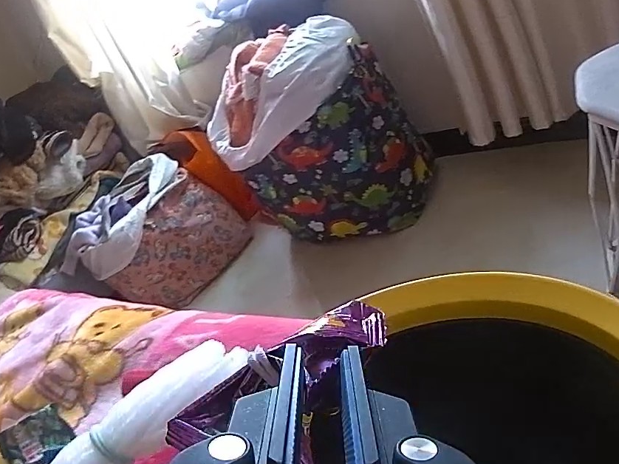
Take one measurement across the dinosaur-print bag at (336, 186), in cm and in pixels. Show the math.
Real size ≈ 50.2 cm
Opposite edges: (295, 236), (402, 108)
Size in pixels = √((402 − 295)² + (236 − 108)²) = 167 px
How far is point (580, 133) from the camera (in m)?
1.167
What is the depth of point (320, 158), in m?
1.146
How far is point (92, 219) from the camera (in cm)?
146.4
